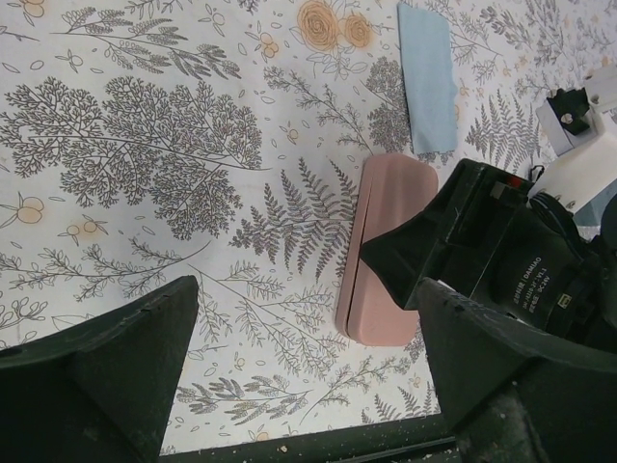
Relative to the fingertips, the closer of the light blue cloth at (428,78) and the pink case at (389,204) is the pink case.
